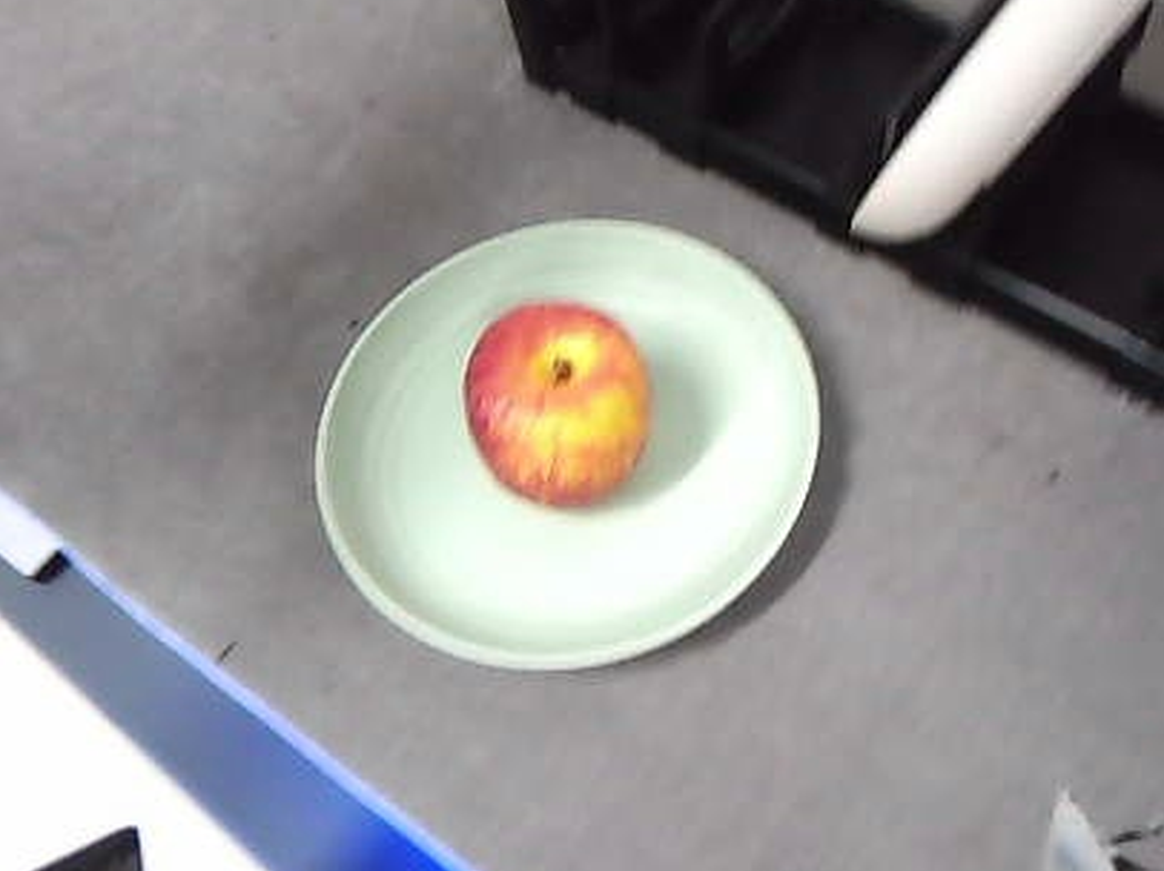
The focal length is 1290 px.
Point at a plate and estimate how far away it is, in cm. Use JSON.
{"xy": [678, 477], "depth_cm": 51.2}
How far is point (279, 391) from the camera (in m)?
0.559
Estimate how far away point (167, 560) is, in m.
0.535
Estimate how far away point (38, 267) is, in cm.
60.3
